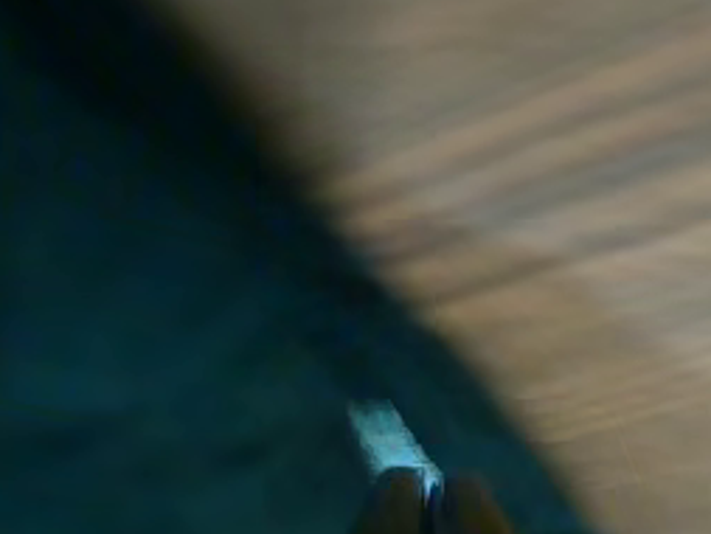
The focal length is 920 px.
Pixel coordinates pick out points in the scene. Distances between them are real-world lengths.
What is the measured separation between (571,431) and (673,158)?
53 mm

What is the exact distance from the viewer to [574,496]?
0.16 m

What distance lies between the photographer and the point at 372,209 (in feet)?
0.51

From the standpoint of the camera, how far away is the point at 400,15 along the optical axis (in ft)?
0.46

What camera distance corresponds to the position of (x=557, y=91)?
13.5 centimetres

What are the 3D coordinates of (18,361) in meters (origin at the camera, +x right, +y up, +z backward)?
(-0.066, -0.018, -0.188)

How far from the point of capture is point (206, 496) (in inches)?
7.38

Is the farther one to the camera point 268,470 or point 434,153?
point 268,470

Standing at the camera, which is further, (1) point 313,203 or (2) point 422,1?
(1) point 313,203

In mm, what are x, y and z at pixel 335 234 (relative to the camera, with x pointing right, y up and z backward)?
(-3, 6, -161)

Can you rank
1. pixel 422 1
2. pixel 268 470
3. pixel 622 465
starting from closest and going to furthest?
pixel 422 1 < pixel 622 465 < pixel 268 470

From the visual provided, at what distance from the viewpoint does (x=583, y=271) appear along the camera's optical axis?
14.7 centimetres

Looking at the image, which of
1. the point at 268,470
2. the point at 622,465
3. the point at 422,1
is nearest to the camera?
the point at 422,1

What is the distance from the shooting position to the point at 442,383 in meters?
0.17

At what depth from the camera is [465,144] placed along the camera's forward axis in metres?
0.14

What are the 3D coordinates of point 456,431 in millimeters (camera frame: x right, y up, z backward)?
(19, -29, -167)

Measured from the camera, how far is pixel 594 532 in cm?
16.6

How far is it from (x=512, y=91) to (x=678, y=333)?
4.7 centimetres

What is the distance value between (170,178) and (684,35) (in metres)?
0.09

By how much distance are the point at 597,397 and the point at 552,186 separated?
0.127ft

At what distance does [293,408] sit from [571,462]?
5.2 cm

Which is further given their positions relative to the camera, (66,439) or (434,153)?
(66,439)
